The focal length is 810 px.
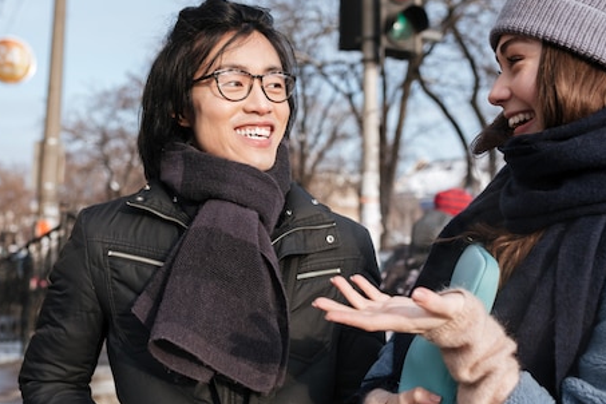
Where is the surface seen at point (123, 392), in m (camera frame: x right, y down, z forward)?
(-0.43, 0.46, 1.93)

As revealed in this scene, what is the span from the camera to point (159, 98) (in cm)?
220

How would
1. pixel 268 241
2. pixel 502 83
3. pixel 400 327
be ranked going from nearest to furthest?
pixel 400 327, pixel 502 83, pixel 268 241

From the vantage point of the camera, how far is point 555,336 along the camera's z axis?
4.43ft

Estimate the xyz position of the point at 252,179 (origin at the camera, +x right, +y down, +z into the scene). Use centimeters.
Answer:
(-13, -6, 203)

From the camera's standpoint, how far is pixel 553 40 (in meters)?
1.50

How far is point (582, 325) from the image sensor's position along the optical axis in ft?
4.44

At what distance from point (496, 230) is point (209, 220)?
70cm

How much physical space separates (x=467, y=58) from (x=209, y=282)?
59.1ft

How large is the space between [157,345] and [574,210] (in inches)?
36.5

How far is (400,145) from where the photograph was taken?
20.3 metres

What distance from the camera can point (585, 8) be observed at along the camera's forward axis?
4.89 ft

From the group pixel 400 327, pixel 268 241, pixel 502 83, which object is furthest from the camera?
pixel 268 241

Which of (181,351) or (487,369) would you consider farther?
(181,351)

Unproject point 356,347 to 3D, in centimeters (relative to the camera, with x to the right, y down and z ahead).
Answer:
(14, 37, 204)

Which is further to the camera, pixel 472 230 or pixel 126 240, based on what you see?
pixel 126 240

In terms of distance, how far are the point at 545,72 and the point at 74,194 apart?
44.5 metres

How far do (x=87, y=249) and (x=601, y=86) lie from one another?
1249mm

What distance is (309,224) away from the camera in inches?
80.1

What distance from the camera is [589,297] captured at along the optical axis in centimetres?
136

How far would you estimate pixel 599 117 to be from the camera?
4.57 feet

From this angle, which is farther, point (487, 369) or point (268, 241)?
point (268, 241)

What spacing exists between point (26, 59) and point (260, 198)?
12.8 m
